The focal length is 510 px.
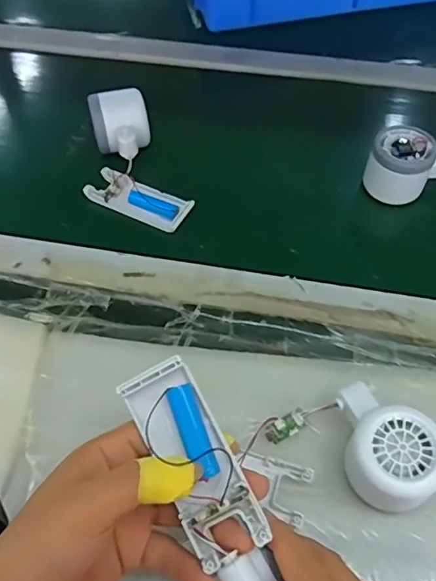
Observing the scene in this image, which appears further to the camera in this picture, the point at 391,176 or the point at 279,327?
the point at 391,176

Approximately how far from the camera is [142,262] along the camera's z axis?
46.2 centimetres

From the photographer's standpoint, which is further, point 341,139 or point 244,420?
point 341,139

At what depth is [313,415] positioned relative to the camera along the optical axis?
1.179 ft

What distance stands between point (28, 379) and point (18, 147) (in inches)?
33.26

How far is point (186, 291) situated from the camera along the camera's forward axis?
43.9 cm

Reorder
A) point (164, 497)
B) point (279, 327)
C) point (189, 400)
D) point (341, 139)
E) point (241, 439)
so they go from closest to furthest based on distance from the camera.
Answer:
1. point (164, 497)
2. point (189, 400)
3. point (241, 439)
4. point (279, 327)
5. point (341, 139)

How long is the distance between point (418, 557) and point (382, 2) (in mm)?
688

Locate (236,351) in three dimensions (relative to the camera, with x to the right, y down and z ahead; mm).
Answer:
(15, 49, 406)

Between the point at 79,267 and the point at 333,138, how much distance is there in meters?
0.320

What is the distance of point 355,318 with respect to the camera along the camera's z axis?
424mm

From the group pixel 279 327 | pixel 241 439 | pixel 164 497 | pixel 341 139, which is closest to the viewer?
pixel 164 497

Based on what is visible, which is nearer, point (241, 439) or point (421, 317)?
point (241, 439)

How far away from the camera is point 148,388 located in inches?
10.78

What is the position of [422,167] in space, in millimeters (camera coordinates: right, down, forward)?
(189, -113, 471)

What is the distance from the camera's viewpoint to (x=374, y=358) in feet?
1.309

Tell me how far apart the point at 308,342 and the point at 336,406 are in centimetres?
7.2

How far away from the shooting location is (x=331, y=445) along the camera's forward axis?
350mm

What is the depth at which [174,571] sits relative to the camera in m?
0.263

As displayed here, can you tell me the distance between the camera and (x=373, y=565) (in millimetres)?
318

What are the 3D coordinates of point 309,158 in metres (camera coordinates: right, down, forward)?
(0.102, -0.146, 0.566)

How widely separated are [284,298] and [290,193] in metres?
0.151

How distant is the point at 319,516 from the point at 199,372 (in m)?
0.134
